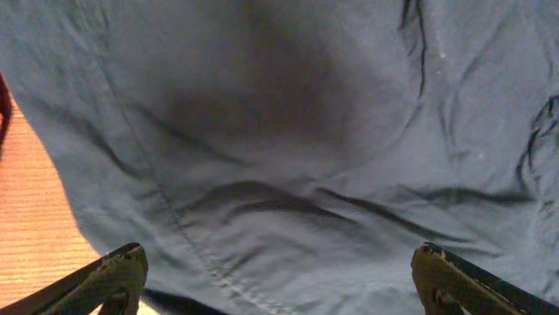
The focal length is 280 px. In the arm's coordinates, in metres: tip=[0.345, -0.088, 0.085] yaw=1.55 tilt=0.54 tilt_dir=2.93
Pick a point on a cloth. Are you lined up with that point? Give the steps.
Cloth: at (284, 138)
Where the gripper would land: (264, 219)
Gap right in the image ≈ 0.013 m
Gap up in the image ≈ 0.053 m
Image right, in the arm's axes = (cos(yaw), sin(yaw)) = (cos(1.55), sin(1.55)) = (0.021, 1.000)
Image up, in the arm's axes = (-sin(yaw), cos(yaw)) = (-1.000, 0.021)
Move = gap right × image right + gap up × image up = 0.013 × (0.021, 1.000) + 0.053 × (-1.000, 0.021) = (-0.053, 0.014) m
Target = tip + move = (0.345, -0.088) + (-0.053, 0.014) = (0.292, -0.074) m
Distance to move = √((-0.053)² + 0.014²) = 0.055 m
Lined up (within 0.02 m)? 0.055 ≥ 0.02, so no
